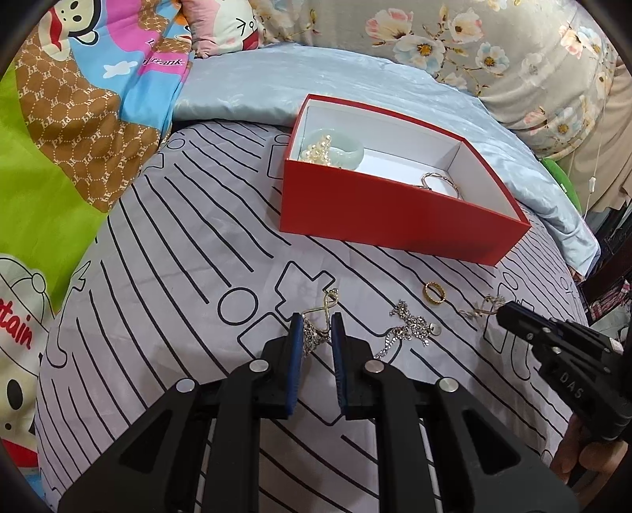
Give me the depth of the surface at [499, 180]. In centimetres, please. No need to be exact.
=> 21 centimetres
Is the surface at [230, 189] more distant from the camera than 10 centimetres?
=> yes
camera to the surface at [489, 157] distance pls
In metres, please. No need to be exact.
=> 0.35 metres
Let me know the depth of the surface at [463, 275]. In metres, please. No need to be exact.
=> 0.19 metres
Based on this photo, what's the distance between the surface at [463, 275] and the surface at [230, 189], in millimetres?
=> 230 millimetres
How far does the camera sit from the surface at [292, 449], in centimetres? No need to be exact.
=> 10 centimetres
